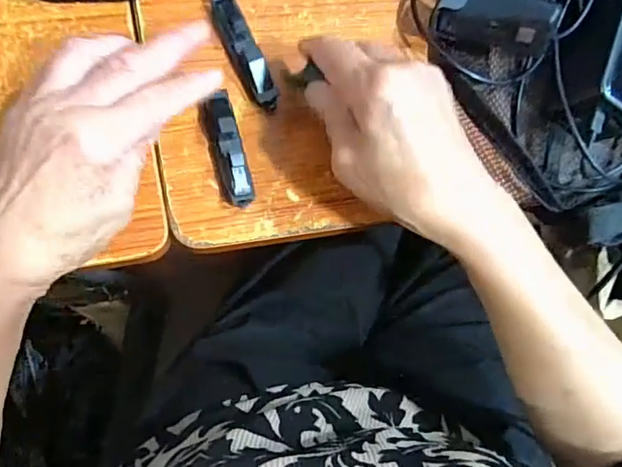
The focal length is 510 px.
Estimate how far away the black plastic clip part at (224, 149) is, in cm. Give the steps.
Edges: (212, 95), (244, 207)
Actual size ~ 7.4 cm
Size in the image = sqrt((244 - 212)**2 + (207 - 95)**2) = 116 px
Distance = focal length * actual size / size in the image = 510 * 7.4 / 116 = 32.5 cm
